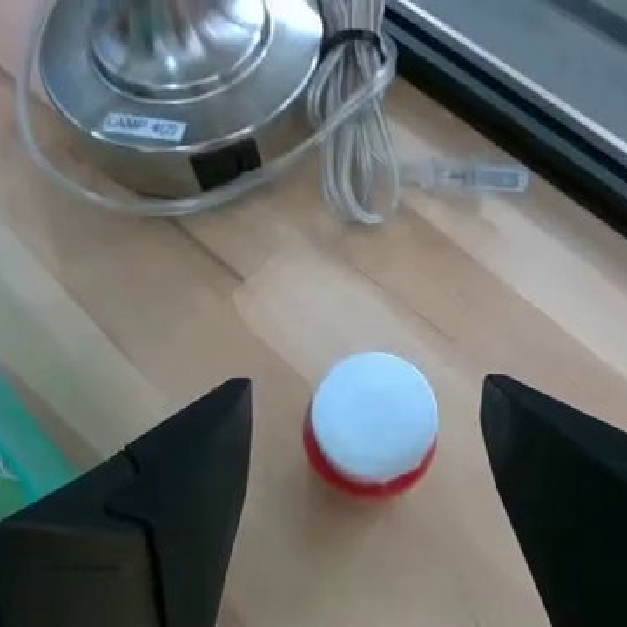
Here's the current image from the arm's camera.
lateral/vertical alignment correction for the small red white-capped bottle Left 0.1 cm / down 1.0 cm
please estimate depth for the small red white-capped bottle 11.7 cm
